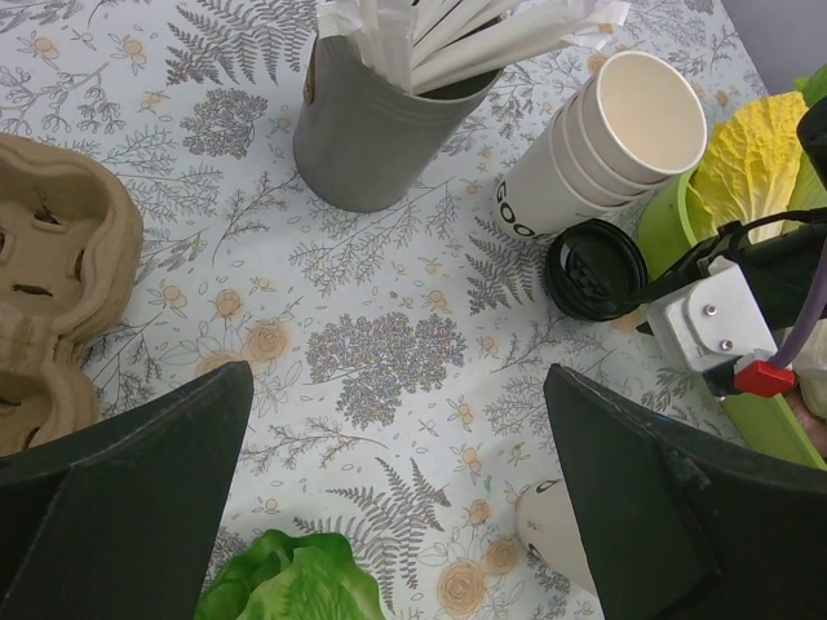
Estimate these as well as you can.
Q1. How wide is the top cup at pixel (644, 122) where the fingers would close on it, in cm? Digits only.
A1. 8.5

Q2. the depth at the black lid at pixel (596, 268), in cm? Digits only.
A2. 45.8

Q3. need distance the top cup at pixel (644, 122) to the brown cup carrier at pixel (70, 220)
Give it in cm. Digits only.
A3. 37.3

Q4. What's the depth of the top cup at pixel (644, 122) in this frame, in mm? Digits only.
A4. 336

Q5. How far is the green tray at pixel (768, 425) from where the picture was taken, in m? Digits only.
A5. 0.455

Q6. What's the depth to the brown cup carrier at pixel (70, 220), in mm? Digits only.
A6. 307

